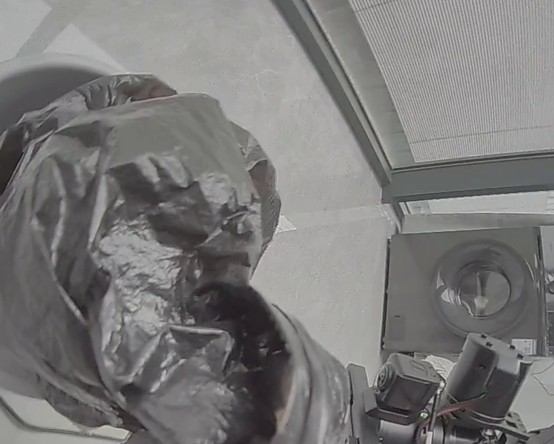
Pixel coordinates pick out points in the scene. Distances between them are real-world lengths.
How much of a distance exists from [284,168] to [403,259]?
0.992 meters

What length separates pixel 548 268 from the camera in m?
1.228

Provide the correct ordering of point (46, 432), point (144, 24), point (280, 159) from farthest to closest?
1. point (280, 159)
2. point (144, 24)
3. point (46, 432)

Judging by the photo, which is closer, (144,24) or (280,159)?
(144,24)

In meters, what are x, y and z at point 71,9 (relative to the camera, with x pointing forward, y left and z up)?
(0.406, 0.281, 0.302)

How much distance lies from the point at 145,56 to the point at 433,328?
1.480 metres

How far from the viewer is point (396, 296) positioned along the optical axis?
1.563m

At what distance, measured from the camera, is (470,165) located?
4.591 feet

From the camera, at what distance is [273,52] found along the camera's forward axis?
2.691 feet

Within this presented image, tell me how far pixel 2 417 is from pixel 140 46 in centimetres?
55.3

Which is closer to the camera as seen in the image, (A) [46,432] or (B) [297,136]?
(A) [46,432]

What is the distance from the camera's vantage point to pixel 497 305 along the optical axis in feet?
4.375

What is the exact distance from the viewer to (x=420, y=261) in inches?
61.32

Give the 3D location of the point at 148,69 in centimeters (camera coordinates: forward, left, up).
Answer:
(52.0, 20.3, 24.7)

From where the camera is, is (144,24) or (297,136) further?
(297,136)

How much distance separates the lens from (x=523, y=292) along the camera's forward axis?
4.120 ft

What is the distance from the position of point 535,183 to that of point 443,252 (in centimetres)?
49.8

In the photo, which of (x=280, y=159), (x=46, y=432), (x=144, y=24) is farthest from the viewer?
(x=280, y=159)

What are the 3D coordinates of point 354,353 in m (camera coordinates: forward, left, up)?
(1.239, -0.291, -0.487)

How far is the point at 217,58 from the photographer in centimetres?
65.6

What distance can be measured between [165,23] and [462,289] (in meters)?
1.493

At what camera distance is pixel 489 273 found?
1389mm

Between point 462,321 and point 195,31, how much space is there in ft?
4.738
